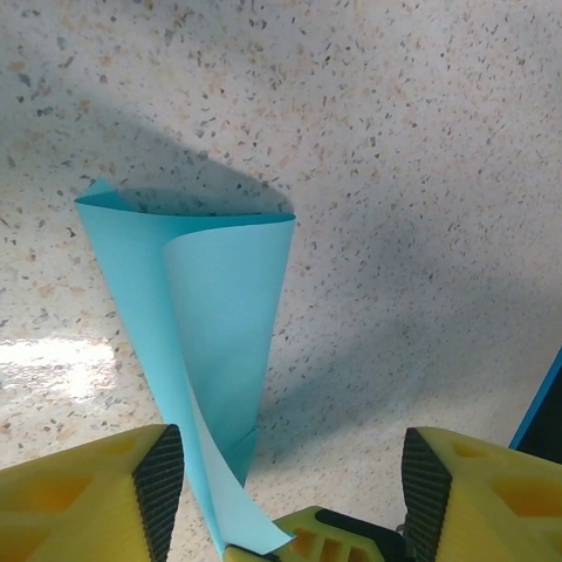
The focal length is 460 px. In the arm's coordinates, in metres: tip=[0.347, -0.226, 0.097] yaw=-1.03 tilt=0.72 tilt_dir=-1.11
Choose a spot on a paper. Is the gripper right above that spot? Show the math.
Paper: pixel (196, 281)
Spot straight below the gripper: (126, 292)
Gap right in the image ≈ 0.024 m
Gap up in the image ≈ -0.005 m (as if seen from straight overhead; perspective puts the point's pixel above the landing spot)
Image right, in the arm's axes = (cos(yaw), sin(yaw)) = (cos(-1.03), sin(-1.03)) = (0.515, -0.857)
Image up, in the arm's axes = (-sin(yaw), cos(yaw)) = (0.857, 0.515)
Move = gap right × image right + gap up × image up = 0.024 × (0.515, -0.857) + (-0.005) × (0.857, 0.515) = (0.008, -0.023) m
New position = tip + move = (0.347, -0.226) + (0.008, -0.023) = (0.355, -0.249) m
Length of the move = √(0.008² + (-0.023)²) = 0.024 m
Lined up (within 0.02 m)? 0.024 ≥ 0.02, so no
